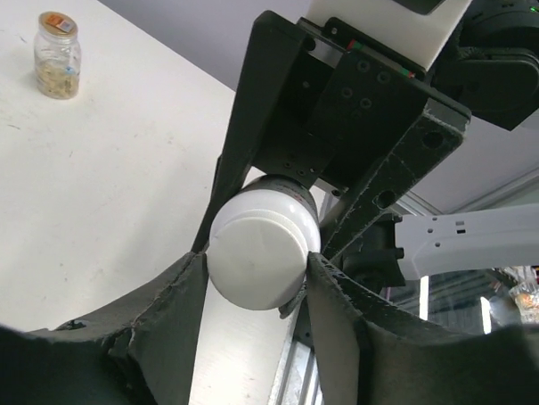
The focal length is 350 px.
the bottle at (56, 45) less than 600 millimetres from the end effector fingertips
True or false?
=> True
